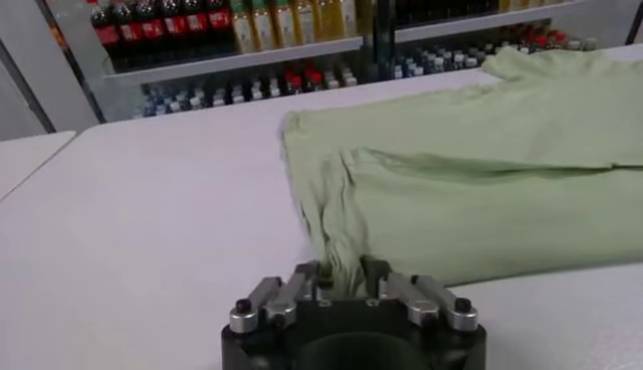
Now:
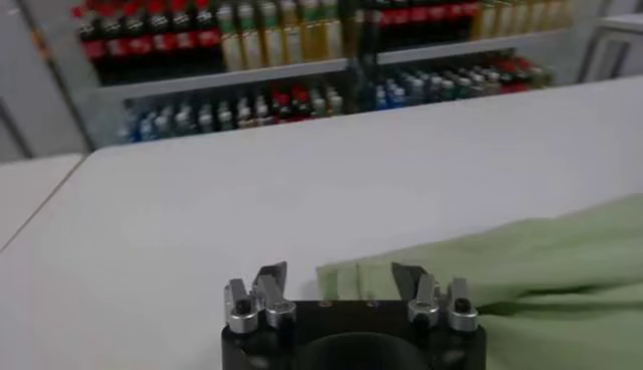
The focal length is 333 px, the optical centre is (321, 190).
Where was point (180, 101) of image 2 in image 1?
[194, 86]
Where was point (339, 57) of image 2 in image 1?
[353, 36]
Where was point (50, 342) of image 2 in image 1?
out of view
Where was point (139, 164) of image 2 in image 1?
[128, 140]
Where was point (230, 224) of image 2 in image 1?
[207, 198]
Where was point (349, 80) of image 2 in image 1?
[364, 61]
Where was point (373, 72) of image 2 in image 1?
[390, 51]
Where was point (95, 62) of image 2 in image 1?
[109, 48]
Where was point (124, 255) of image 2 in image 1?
[94, 229]
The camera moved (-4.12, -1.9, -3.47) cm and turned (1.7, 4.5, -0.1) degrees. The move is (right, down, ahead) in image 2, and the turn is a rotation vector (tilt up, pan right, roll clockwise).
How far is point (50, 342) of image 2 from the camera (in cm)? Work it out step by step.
In image 1: out of view, so can't triangulate
Estimated depth ~ 24.9 cm
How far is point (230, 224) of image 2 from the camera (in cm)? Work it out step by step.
In image 1: (207, 198)
Lens distortion: small
Without the rotation = (207, 198) rotated by (-1.7, -4.5, 0.1) degrees = (177, 208)
Disparity in x = 177 - 230 = -53 px
Pixels from centre = 177 - 321 = -144 px
Depth = (focal length * move right - pixels from centre * move ahead) / disparity = (333 * (-4.12) - (-144) * (-3.47)) / (-53) = (-1371.96 - 499.68) / (-53) = -1871.64 / (-53) = 35.3 cm
